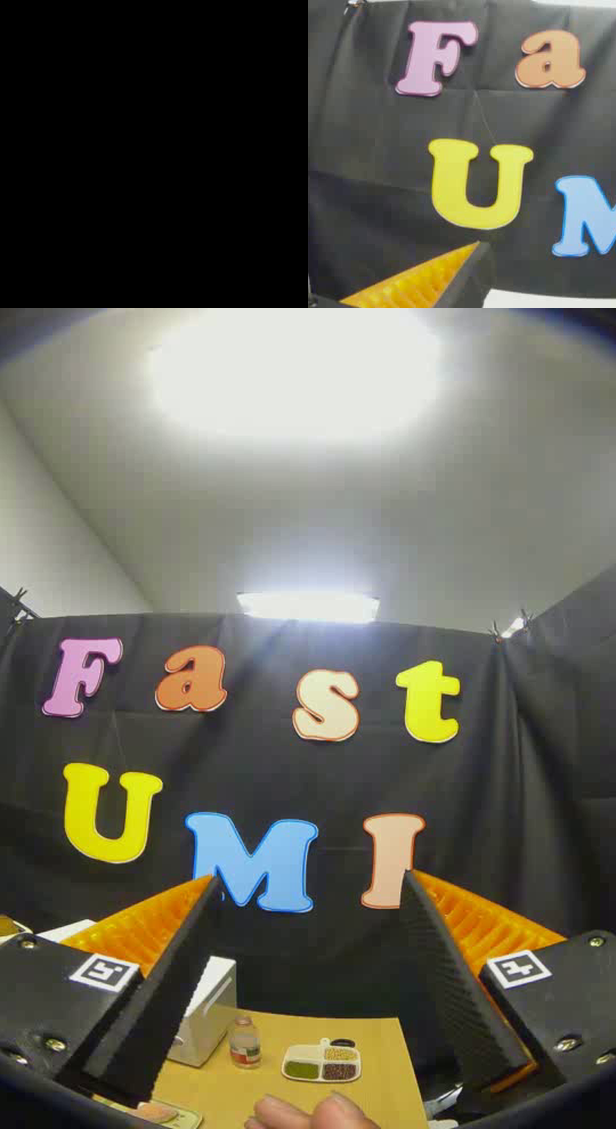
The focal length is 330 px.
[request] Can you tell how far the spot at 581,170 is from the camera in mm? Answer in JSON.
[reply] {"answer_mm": 1005}
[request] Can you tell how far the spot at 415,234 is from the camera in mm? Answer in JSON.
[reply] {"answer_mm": 1112}
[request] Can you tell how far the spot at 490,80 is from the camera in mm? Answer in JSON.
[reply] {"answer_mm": 1138}
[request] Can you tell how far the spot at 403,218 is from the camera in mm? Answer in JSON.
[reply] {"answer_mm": 1125}
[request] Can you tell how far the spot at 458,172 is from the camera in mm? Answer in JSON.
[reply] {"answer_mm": 1102}
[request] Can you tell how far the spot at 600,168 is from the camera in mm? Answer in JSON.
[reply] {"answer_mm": 988}
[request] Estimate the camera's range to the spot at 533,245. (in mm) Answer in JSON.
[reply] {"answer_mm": 1024}
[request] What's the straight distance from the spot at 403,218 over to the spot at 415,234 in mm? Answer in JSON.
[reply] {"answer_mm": 70}
